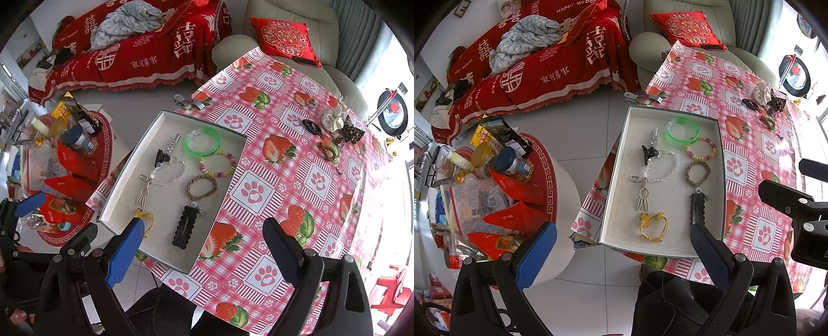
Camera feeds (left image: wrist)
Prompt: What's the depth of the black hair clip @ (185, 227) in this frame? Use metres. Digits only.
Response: 0.287

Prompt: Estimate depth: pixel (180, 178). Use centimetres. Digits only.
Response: 32.0

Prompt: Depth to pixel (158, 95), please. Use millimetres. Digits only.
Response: 1120

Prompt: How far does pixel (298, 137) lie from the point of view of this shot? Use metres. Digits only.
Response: 0.347

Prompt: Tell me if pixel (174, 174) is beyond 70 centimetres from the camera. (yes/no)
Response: No.

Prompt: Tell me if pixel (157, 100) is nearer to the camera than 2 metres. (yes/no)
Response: Yes.

